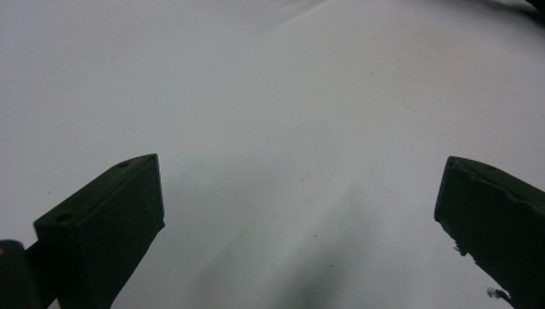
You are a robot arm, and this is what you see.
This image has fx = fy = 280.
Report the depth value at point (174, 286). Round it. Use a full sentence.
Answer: Point (174, 286) appears at a camera distance of 12 centimetres.
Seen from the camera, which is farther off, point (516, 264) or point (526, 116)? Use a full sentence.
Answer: From the camera's viewpoint, the farther of point (516, 264) and point (526, 116) is point (526, 116).
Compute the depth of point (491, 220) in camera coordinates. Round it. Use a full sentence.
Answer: Point (491, 220) appears at a camera distance of 7 centimetres.
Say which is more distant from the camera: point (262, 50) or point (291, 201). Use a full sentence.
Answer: Between point (262, 50) and point (291, 201), the more distant from the lens is point (262, 50).
